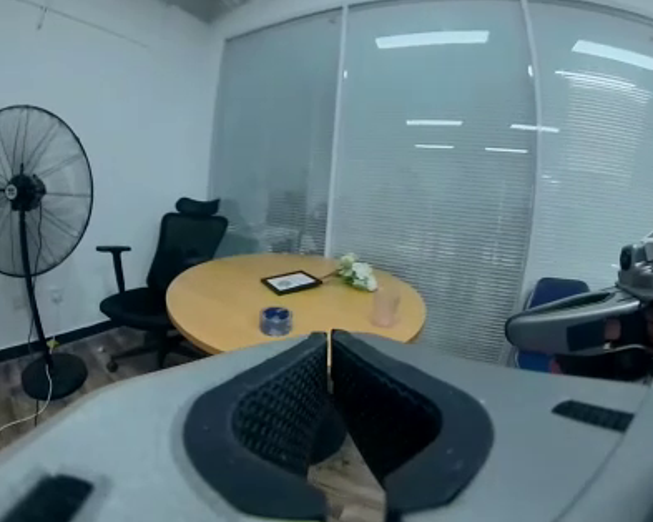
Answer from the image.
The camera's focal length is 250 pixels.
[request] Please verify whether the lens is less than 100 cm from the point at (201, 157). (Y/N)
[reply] N
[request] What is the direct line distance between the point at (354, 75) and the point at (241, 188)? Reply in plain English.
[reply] In the real scene, the point at (354, 75) and the point at (241, 188) are separated by 108 cm, point to point.
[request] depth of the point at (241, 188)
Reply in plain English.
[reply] From where the picture was taken, the point at (241, 188) is about 168 cm away.
